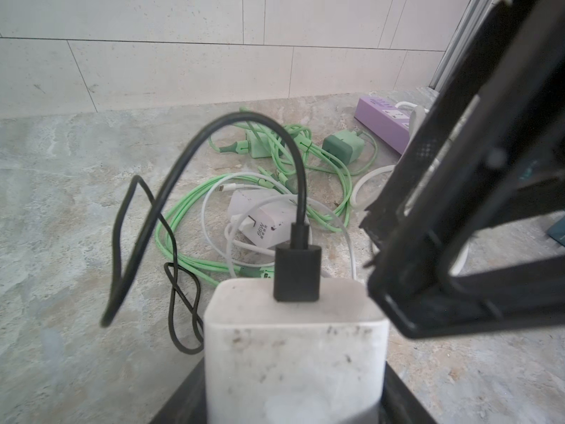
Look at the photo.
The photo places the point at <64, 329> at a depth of 15.9 centimeters.
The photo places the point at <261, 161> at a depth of 31.6 centimeters.
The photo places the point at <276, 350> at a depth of 6.1 centimeters.
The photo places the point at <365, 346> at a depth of 6.3 centimeters.
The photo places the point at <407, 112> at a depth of 49.4 centimeters.
